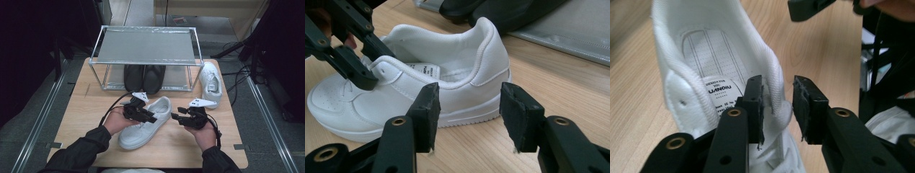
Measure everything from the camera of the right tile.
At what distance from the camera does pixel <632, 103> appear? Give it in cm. I'd say 15.0 cm.
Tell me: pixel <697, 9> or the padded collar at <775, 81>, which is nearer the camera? The padded collar at <775, 81>.
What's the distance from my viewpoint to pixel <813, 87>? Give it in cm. Its depth is about 9.0 cm.
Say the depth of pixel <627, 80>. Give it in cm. 15.6 cm.
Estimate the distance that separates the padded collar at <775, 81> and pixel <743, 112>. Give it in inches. They're about 1.6 in apart.
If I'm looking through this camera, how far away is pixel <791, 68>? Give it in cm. It's roughly 23.3 cm from the lens.
